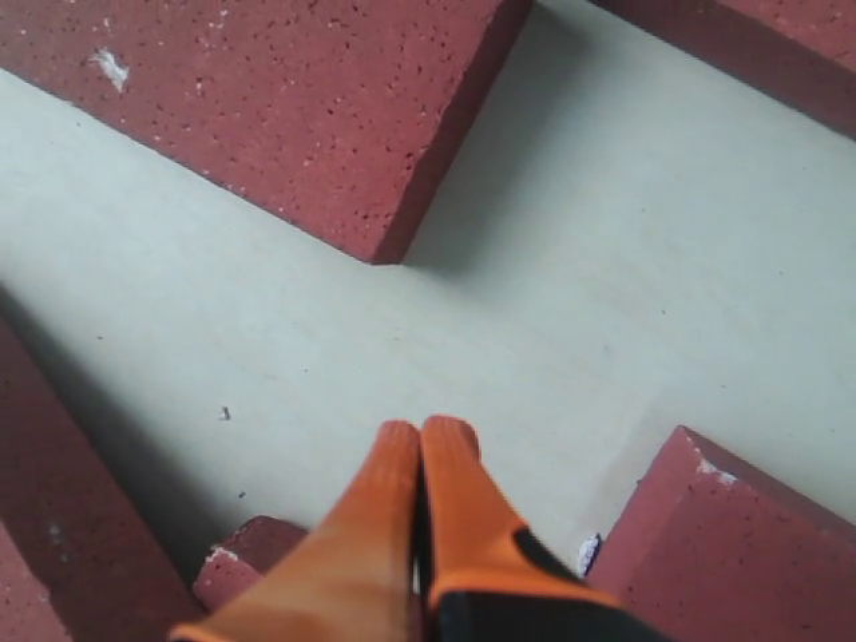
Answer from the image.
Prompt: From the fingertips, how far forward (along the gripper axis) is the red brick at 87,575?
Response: 0.077 m

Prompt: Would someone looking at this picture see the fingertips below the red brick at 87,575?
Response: no

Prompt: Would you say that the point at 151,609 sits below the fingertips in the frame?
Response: yes

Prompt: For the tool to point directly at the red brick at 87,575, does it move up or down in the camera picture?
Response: down

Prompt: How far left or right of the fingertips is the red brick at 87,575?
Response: 0.112 m left

